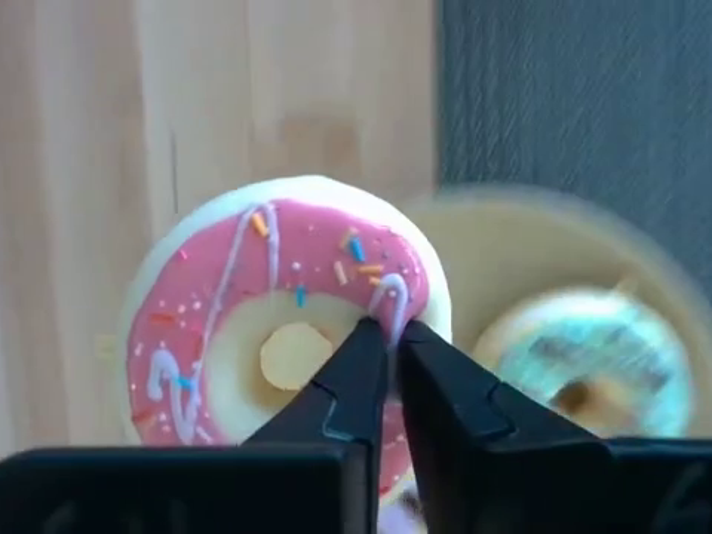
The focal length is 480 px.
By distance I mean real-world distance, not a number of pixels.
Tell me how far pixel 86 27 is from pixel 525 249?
0.652 ft

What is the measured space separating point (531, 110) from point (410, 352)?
14.7 cm

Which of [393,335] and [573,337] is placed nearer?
[393,335]

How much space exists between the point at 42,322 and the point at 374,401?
0.193 metres

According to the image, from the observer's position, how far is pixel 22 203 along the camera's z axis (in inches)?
7.86

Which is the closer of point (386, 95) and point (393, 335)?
point (393, 335)

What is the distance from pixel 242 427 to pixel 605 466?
8.8 centimetres

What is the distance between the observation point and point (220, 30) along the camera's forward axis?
0.194 meters

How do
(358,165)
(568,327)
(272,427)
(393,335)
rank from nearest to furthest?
(272,427)
(393,335)
(568,327)
(358,165)

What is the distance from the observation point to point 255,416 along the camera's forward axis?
111mm

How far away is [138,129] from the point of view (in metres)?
0.197

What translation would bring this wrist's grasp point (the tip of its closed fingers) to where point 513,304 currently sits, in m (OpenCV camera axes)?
(0.052, -0.004, 0.080)

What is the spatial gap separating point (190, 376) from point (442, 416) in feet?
0.193

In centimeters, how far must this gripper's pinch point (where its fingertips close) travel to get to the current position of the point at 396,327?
0.9

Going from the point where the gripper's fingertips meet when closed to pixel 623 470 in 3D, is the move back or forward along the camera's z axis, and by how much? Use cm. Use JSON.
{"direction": "back", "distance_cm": 7.4}

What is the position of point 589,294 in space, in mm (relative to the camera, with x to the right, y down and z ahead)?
(90, 11, 185)

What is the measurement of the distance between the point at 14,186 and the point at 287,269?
0.164m

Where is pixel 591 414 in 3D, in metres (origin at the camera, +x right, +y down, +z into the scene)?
(0.089, 0.056, 0.183)

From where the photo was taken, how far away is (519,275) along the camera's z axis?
191 mm

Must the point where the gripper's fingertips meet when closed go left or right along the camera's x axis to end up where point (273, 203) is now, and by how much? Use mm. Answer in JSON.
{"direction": "left", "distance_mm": 27}

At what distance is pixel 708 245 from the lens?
8.01 inches

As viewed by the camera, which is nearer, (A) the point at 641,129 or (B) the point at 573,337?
(B) the point at 573,337

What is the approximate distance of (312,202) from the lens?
0.331 ft

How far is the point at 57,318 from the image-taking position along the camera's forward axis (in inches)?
8.05

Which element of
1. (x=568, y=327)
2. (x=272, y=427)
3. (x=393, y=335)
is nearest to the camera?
(x=272, y=427)

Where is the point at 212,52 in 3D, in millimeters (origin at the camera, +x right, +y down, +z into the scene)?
(-58, -87, 195)

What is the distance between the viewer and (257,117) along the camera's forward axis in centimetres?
19.7
